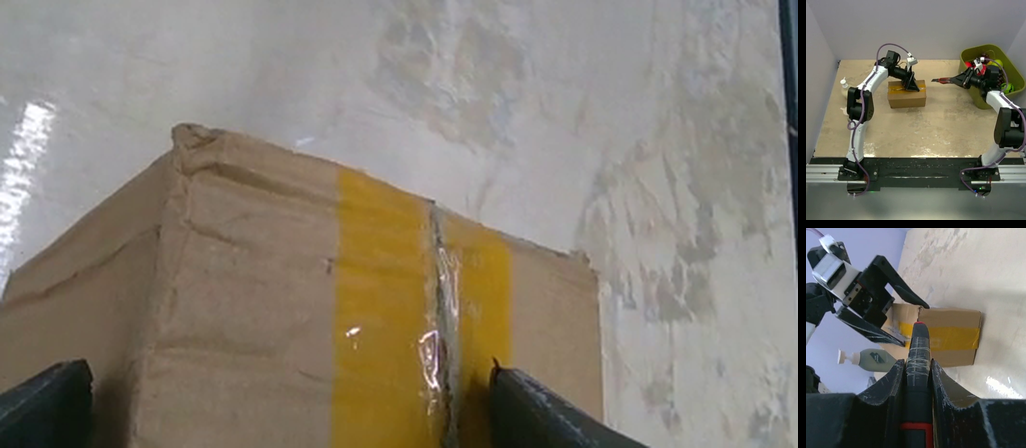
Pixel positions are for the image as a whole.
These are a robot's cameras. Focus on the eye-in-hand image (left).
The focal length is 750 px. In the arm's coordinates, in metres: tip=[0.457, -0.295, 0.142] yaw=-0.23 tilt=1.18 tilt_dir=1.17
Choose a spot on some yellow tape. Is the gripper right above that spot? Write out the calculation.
Yellow tape: pixel (364, 429)
Where the gripper would land: (286, 383)
Gap right in the picture ≈ 0.007 m
Gap up in the picture ≈ -0.010 m
Picture right, in the arm's axes = (cos(yaw), sin(yaw)) = (cos(-0.23), sin(-0.23)) = (0.974, -0.228)
Picture up, in the arm's axes = (-sin(yaw), cos(yaw)) = (0.228, 0.974)
Move = gap right × picture right + gap up × picture up = 0.007 × (0.974, -0.228) + (-0.010) × (0.228, 0.974) = (0.005, -0.011) m
Goal = tip + move = (0.457, -0.295) + (0.005, -0.011) = (0.462, -0.306) m
Distance to move = √(0.005² + (-0.011)²) = 0.012 m
Lined up (within 0.02 m)? 0.012 < 0.02, so yes
